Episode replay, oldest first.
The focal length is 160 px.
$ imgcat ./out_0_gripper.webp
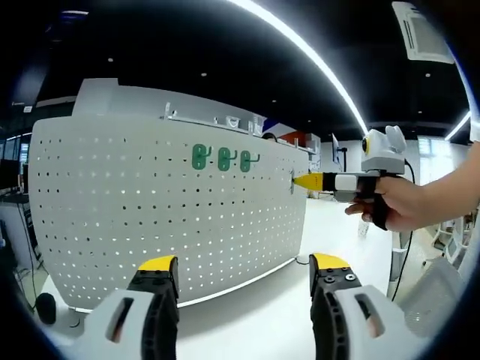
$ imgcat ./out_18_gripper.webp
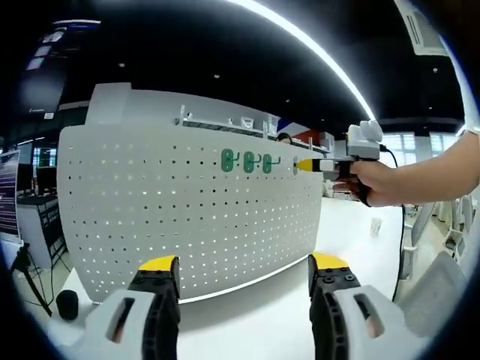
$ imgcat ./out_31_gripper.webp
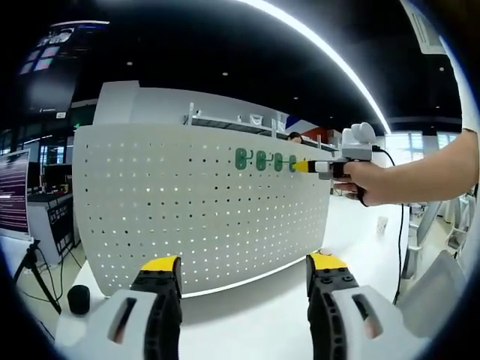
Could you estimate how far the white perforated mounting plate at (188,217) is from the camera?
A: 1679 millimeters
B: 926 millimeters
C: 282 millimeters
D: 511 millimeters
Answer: C
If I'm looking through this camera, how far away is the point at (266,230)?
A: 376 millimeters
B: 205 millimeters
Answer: A
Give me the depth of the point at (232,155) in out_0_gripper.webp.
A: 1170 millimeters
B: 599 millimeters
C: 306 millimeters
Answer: C
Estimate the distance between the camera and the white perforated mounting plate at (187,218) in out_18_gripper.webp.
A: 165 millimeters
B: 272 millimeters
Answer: B
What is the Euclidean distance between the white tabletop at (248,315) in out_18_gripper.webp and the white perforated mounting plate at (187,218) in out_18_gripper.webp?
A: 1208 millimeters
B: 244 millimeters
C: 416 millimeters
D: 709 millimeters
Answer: B
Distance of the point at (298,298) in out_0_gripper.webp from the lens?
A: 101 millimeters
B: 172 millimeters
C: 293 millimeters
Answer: C
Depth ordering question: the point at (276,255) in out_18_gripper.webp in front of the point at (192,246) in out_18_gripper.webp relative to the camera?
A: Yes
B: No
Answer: B
